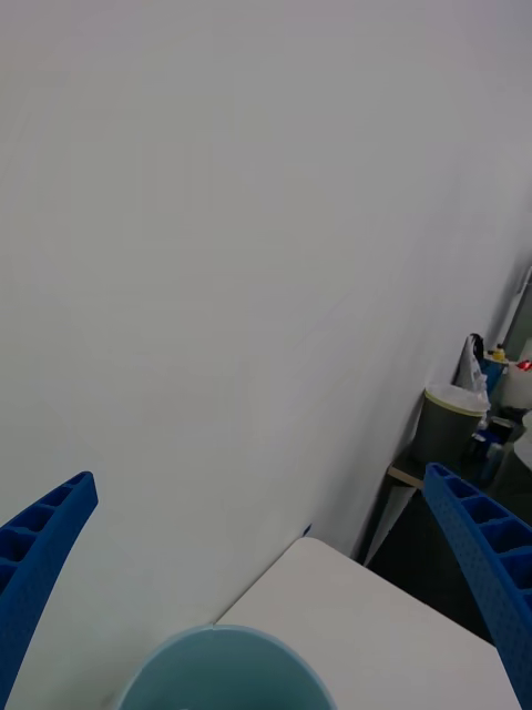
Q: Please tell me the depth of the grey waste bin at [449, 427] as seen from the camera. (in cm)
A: 135.7 cm
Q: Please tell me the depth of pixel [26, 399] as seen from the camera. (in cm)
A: 26.3 cm
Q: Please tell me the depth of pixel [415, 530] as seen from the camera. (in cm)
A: 210.7 cm
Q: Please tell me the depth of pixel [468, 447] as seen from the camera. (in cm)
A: 146.5 cm
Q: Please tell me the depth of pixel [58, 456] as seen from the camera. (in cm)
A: 29.7 cm
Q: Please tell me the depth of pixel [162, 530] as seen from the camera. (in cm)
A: 43.4 cm
